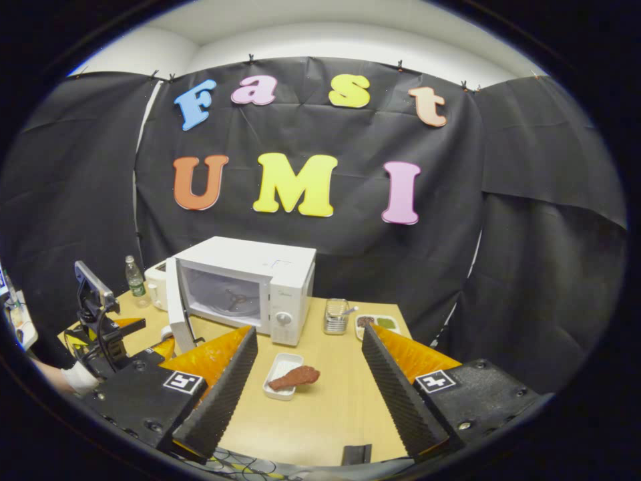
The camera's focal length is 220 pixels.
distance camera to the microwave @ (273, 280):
495 millimeters
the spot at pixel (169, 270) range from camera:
469 millimeters
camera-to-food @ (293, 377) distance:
371 millimeters
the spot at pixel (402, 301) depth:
982 millimeters
